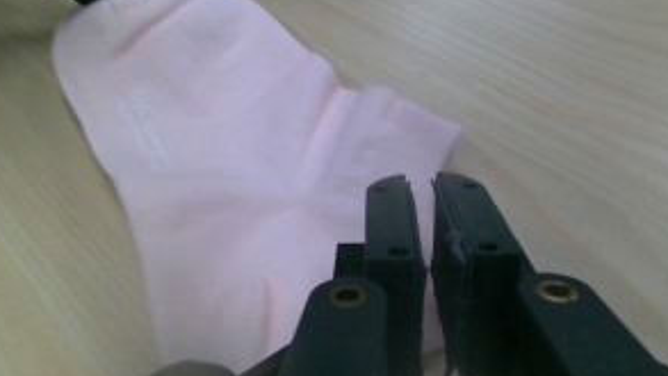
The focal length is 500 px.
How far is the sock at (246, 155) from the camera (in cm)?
16.0
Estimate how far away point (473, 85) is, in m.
0.180
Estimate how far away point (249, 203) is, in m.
0.141
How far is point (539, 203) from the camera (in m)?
0.146
